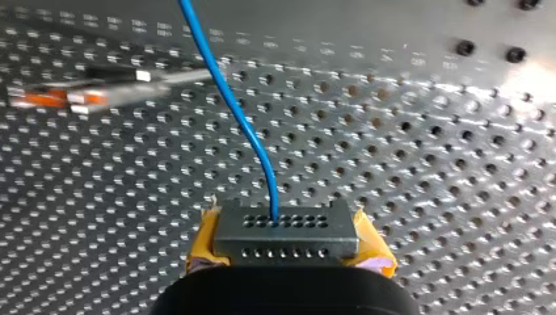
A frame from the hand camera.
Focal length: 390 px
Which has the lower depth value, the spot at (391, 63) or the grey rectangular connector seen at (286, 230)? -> grey rectangular connector seen at (286, 230)
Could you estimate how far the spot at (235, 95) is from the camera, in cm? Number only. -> 29.4
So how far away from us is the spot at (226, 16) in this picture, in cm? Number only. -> 27.7
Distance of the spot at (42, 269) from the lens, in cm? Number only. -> 39.1
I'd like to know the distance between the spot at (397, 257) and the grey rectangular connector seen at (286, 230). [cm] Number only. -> 21.7
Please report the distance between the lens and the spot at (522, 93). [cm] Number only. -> 25.4
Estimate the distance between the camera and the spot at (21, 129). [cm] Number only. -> 34.3
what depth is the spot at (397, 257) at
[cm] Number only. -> 30.6
